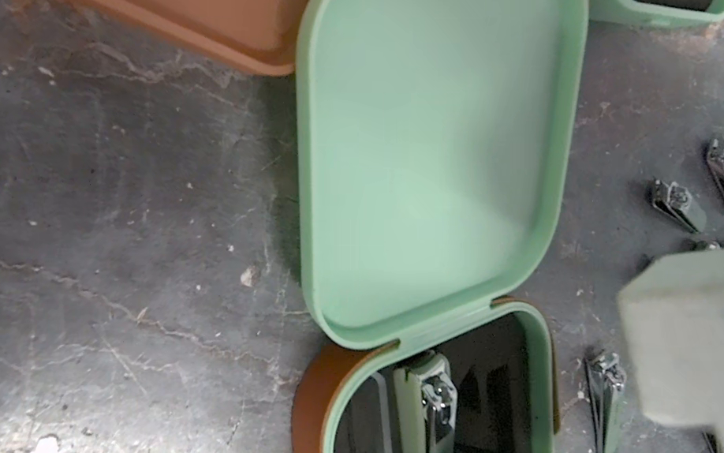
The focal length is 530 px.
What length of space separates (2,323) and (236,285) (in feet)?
0.213

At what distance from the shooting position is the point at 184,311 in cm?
14.9

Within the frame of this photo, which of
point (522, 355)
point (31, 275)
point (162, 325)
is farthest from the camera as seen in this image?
point (522, 355)

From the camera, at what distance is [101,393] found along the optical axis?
5.37 inches

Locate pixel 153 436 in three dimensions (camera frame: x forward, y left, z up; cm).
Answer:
(14.7, 6.2, -5.8)

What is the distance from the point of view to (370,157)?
15.3cm

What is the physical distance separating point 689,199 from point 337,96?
220mm

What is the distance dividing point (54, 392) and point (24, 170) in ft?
0.183

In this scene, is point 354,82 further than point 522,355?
No

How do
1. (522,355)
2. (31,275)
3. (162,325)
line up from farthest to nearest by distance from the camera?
(522,355) > (162,325) > (31,275)

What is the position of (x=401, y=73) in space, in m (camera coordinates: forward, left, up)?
(0.150, -0.009, 0.040)

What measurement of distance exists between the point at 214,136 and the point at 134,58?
0.030 meters

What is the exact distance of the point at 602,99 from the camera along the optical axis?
25.7 centimetres

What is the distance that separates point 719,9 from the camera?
0.881 feet

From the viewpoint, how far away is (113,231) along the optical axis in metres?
0.134

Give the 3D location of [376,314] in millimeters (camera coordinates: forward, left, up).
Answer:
(172, -3, -26)

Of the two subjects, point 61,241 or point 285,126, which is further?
point 285,126

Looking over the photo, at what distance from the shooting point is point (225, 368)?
0.159 metres

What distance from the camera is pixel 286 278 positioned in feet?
0.553

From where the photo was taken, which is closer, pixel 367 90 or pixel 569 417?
pixel 367 90

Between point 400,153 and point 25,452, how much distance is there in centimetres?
12.9

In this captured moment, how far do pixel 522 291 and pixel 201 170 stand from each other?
149 millimetres

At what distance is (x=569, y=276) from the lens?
0.257m
